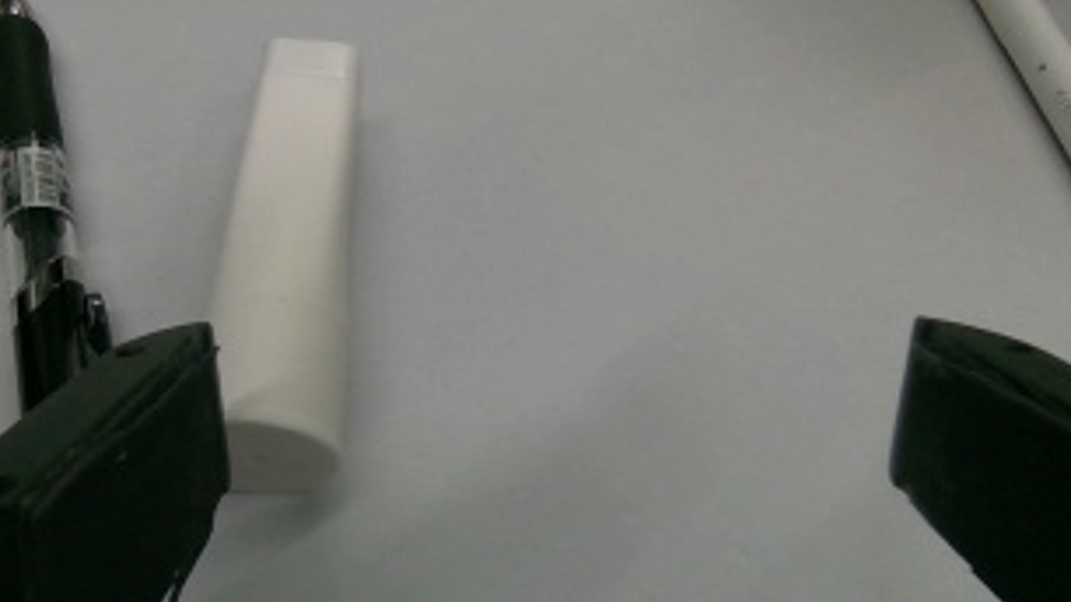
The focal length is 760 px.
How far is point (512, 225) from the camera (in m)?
0.16
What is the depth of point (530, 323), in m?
0.15
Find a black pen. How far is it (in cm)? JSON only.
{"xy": [61, 313], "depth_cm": 12.6}
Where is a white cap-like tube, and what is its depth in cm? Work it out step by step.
Pixel: (281, 274)
Endpoints: (223, 263), (346, 268)
Size in pixels = √((346 - 223)² + (268 - 263)²) = 123 px
Physical size ≈ 2.0 cm
Depth = focal length · physical size / size in pixels = 760 · 2.0 / 123 = 12.4 cm
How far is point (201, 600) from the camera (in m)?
0.11
